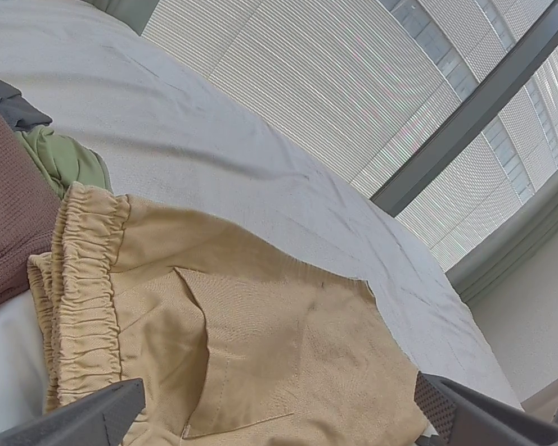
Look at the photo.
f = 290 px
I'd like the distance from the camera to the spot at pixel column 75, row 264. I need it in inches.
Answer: About 4.5 in
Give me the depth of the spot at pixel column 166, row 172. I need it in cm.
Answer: About 36.8 cm
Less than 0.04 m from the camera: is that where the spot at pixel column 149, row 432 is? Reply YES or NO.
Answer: NO
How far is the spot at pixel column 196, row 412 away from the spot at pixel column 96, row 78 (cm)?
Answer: About 52.0 cm
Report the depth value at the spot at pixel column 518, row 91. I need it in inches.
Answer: About 42.5 in
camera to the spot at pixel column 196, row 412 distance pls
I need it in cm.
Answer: About 14.0 cm
